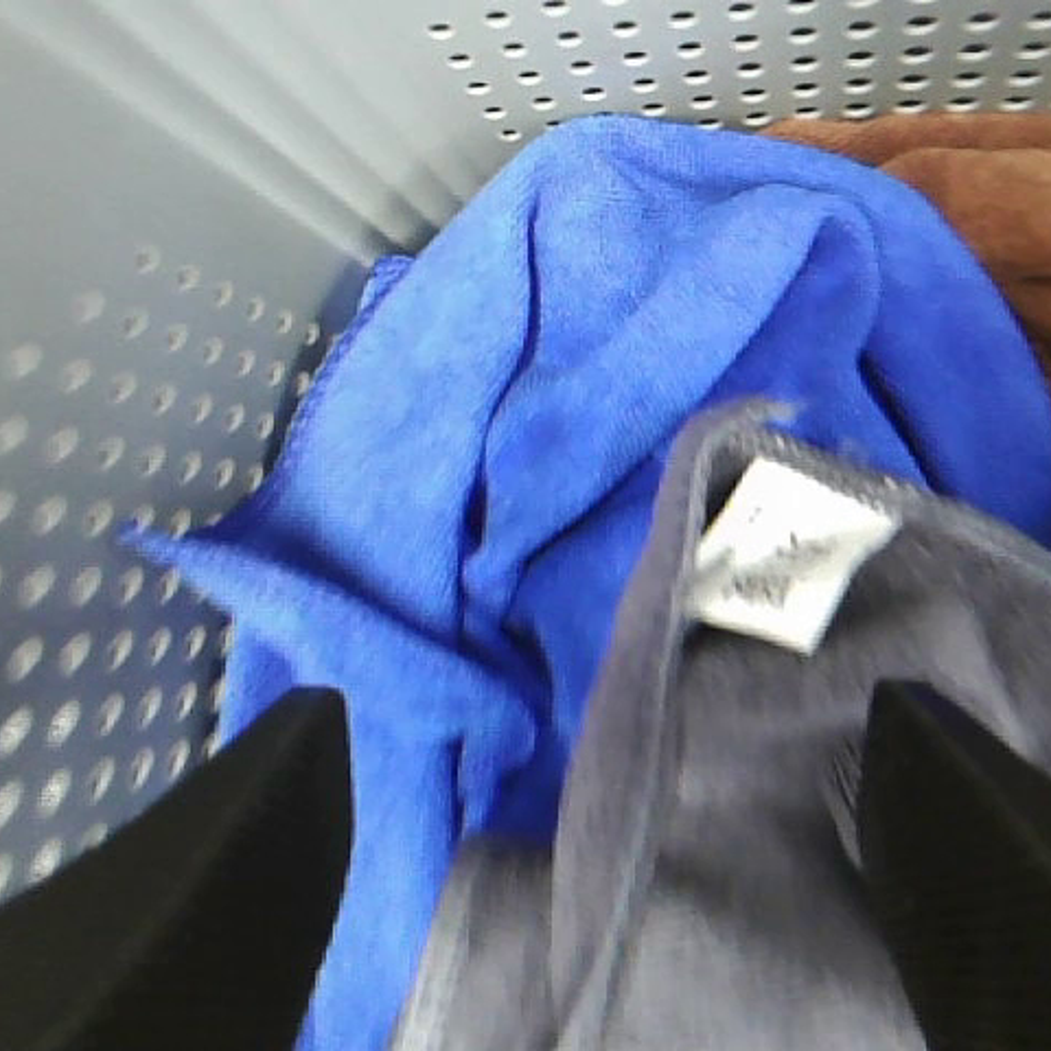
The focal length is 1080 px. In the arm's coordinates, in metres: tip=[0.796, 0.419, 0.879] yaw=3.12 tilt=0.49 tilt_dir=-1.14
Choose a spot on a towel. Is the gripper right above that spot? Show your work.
Towel: pixel (782, 789)
Spot straight below the gripper: (652, 716)
Gap right in the picture: about 0.018 m
Gap up in the picture: about -0.012 m
Picture right, in the arm's axes = (cos(yaw), sin(yaw)) = (cos(3.12), sin(3.12)) = (-1.000, 0.022)
Picture up, in the arm's axes = (-sin(yaw), cos(yaw)) = (-0.022, -1.000)
Move = gap right * picture right + gap up * picture up = 0.018 * (-1.000, 0.022) + (-0.012) * (-0.022, -1.000) = (-0.018, 0.012) m
Goal = tip + move = (0.796, 0.419) + (-0.018, 0.012) = (0.778, 0.431) m
Distance to move = sqrt((-0.018)^2 + 0.012^2) = 0.022 m
Lined up (within 0.02 m)? 0.022 >= 0.02, so no
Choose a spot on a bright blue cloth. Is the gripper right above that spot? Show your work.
Bright blue cloth: pixel (629, 373)
Spot straight below the gripper: (652, 716)
Gap right in the picture: about -0.010 m
Gap up in the picture: about 0.057 m
Picture right, in the arm's axes = (cos(yaw), sin(yaw)) = (cos(3.12), sin(3.12)) = (-1.000, 0.022)
Picture up, in the arm's axes = (-sin(yaw), cos(yaw)) = (-0.022, -1.000)
Move = gap right * picture right + gap up * picture up = -0.010 * (-1.000, 0.022) + 0.057 * (-0.022, -1.000) = (0.009, -0.057) m
Goal = tip + move = (0.796, 0.419) + (0.009, -0.057) = (0.805, 0.362) m
Distance to move = sqrt(0.009^2 + (-0.057)^2) = 0.058 m
Lined up (within 0.02 m)? 0.058 >= 0.02, so no
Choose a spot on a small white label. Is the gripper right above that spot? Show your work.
Small white label: pixel (782, 561)
Spot straight below the gripper: (652, 716)
Gap right in the picture: about 0.017 m
Gap up in the picture: about 0.023 m
Picture right, in the arm's axes = (cos(yaw), sin(yaw)) = (cos(3.12), sin(3.12)) = (-1.000, 0.022)
Picture up, in the arm's axes = (-sin(yaw), cos(yaw)) = (-0.022, -1.000)
Move = gap right * picture right + gap up * picture up = 0.017 * (-1.000, 0.022) + 0.023 * (-0.022, -1.000) = (-0.018, -0.023) m
Goal = tip + move = (0.796, 0.419) + (-0.018, -0.023) = (0.778, 0.396) m
Distance to move = sqrt((-0.018)^2 + (-0.023)^2) = 0.029 m
Lined up (within 0.02 m)? 0.029 >= 0.02, so no
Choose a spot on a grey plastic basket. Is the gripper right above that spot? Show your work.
Grey plastic basket: pixel (104, 331)
Spot straight below the gripper: (652, 716)
Gap right in the picture: about -0.082 m
Gap up in the picture: about 0.055 m
Picture right, in the arm's axes = (cos(yaw), sin(yaw)) = (cos(3.12), sin(3.12)) = (-1.000, 0.022)
Picture up, in the arm's axes = (-sin(yaw), cos(yaw)) = (-0.022, -1.000)
Move = gap right * picture right + gap up * picture up = -0.082 * (-1.000, 0.022) + 0.055 * (-0.022, -1.000) = (0.081, -0.057) m
Goal = tip + move = (0.796, 0.419) + (0.081, -0.057) = (0.877, 0.362) m
Distance to move = sqrt(0.081^2 + (-0.057)^2) = 0.099 m
Lined up (within 0.02 m)? 0.099 >= 0.02, so no
